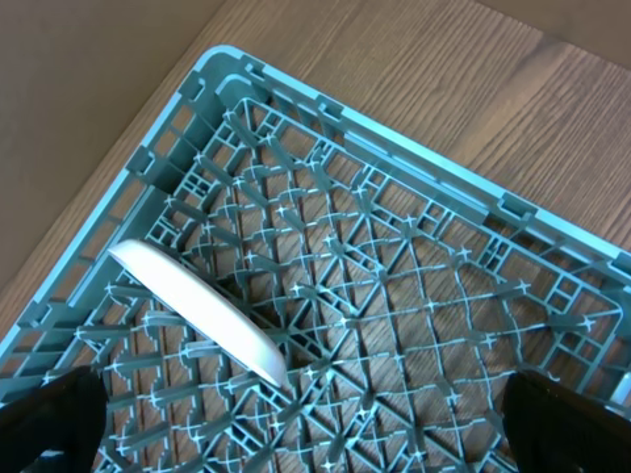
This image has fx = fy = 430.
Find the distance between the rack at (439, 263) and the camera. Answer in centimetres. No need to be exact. 45cm
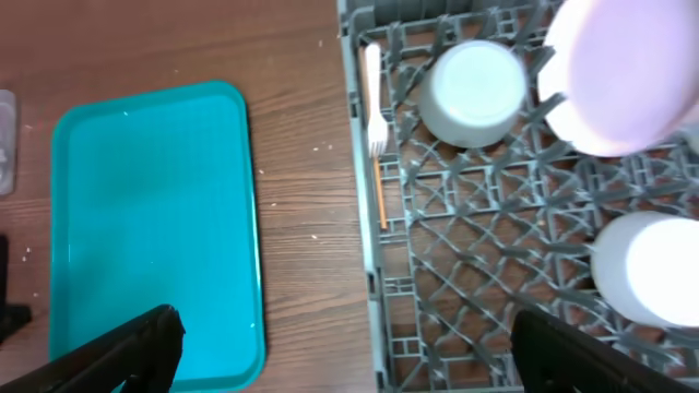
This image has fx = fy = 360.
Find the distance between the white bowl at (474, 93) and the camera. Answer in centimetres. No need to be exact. 37cm
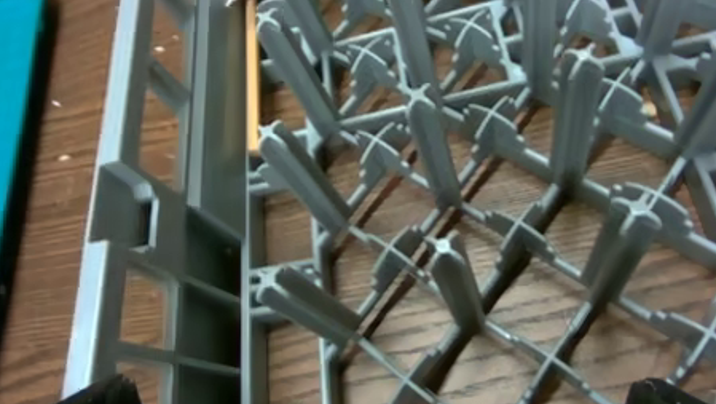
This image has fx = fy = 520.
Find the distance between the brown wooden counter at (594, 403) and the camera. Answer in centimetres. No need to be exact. 19cm
